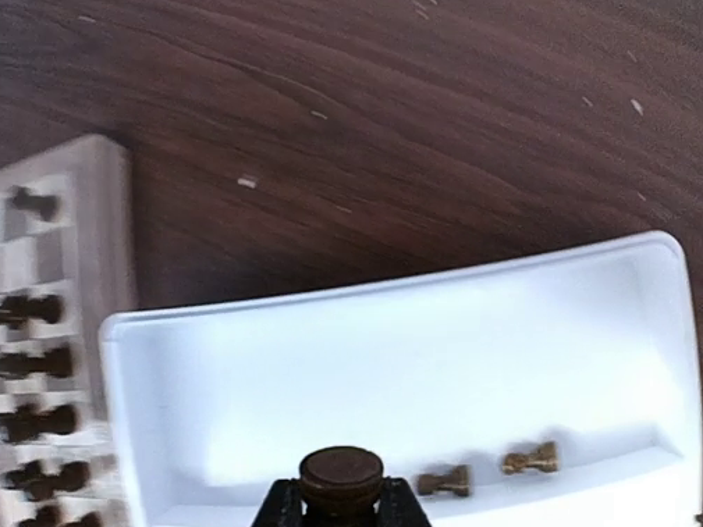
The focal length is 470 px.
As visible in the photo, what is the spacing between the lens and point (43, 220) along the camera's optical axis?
233 mm

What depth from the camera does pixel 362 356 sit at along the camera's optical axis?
224 millimetres

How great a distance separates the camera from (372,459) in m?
0.092

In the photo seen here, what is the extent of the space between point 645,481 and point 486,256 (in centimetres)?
14.9

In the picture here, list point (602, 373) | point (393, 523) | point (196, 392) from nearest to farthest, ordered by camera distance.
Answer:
point (393, 523) → point (602, 373) → point (196, 392)

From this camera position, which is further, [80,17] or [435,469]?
[80,17]

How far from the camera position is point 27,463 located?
0.216m

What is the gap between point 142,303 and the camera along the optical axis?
0.246m

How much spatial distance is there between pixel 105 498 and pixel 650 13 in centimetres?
43.5

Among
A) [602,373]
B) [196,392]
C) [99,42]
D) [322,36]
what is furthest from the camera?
[99,42]

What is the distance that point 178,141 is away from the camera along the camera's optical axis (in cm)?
25.6

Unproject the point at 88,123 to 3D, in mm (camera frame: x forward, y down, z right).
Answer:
(268, -92, -172)

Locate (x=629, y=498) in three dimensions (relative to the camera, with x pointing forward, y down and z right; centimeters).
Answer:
(19.6, 12.3, 14.5)

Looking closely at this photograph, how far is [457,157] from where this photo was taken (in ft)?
0.774

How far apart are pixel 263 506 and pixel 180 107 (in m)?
0.243

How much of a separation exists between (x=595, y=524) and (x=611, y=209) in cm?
16.5

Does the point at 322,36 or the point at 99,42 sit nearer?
the point at 322,36

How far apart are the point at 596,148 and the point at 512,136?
4.8 cm

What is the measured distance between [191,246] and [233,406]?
88 millimetres

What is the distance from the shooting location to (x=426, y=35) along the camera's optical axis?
247 mm

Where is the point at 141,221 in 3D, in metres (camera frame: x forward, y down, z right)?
(0.252, -0.024, -0.120)

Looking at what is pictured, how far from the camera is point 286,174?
24.5cm

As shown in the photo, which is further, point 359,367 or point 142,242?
point 142,242
